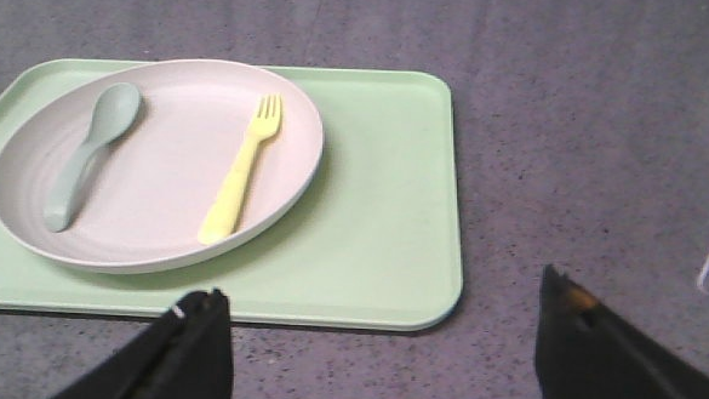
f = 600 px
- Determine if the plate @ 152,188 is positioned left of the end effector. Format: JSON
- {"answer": true}
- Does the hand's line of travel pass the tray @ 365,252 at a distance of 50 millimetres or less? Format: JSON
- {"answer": false}
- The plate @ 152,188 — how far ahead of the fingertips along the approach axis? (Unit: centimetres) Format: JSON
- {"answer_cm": 29.7}
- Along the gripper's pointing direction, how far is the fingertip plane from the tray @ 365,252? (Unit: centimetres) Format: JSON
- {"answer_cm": 23.9}
